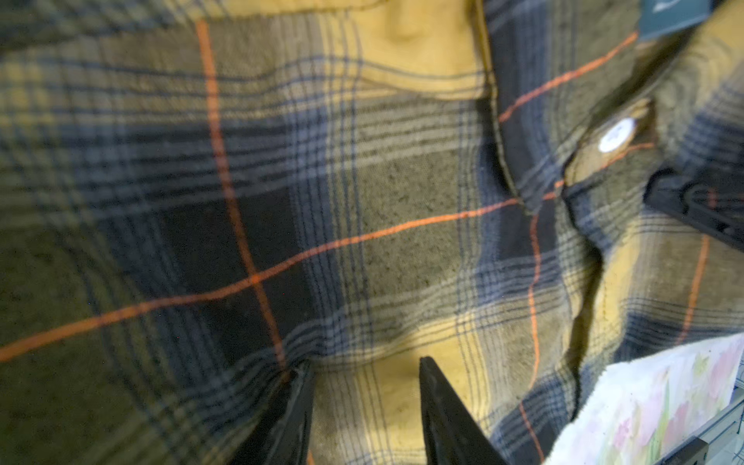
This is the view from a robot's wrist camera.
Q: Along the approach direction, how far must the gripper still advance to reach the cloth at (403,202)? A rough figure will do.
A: 2 cm
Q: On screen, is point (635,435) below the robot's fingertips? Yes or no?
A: yes
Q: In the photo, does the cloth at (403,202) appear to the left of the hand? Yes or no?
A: no
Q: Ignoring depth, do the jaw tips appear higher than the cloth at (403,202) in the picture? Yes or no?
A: no
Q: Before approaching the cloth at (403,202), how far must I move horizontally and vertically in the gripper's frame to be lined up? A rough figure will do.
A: right 1 cm / up 5 cm
